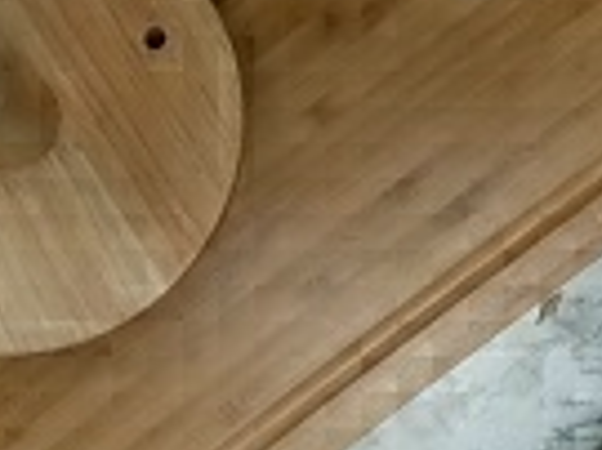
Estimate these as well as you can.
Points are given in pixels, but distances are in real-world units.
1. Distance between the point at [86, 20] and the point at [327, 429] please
Approximately 14.8 centimeters
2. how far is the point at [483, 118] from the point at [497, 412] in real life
Approximately 9.4 centimeters
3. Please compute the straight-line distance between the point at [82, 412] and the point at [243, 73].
Approximately 11.8 centimeters
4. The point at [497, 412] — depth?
Approximately 44.8 centimeters
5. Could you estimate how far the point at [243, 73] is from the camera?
Approximately 43.8 centimeters
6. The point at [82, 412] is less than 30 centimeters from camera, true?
No
